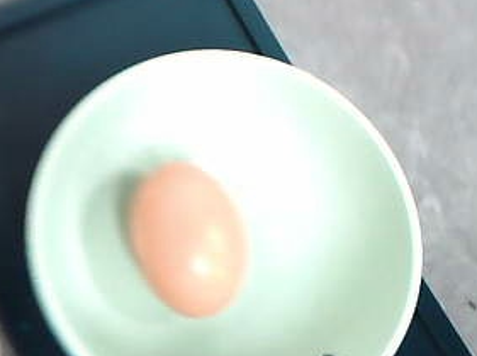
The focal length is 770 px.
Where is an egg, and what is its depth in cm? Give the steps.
Location: (187, 233)
Opposite edges: (146, 177), (230, 303)
Span in pixels = sqrt((230 - 146)^2 + (303 - 177)^2) = 151 px
Physical span ≈ 6.2 cm
Distance from the camera = focal length * physical span / span in pixels = 770 * 6.2 / 151 = 31.6 cm
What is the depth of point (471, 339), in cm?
33.5
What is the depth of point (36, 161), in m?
0.327
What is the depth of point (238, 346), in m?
0.304
